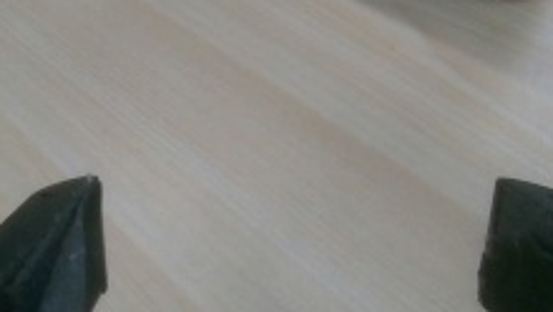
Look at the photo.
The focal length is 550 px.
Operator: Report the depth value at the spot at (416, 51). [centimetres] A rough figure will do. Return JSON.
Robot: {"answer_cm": 22}
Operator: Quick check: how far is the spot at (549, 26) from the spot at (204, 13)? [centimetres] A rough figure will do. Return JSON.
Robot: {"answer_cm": 14}
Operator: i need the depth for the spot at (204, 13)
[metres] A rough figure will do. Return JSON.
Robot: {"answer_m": 0.24}
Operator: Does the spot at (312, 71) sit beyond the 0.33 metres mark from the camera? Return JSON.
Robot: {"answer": false}
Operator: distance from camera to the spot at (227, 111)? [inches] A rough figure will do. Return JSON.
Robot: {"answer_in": 8}
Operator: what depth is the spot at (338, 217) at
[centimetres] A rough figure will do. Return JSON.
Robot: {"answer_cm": 18}
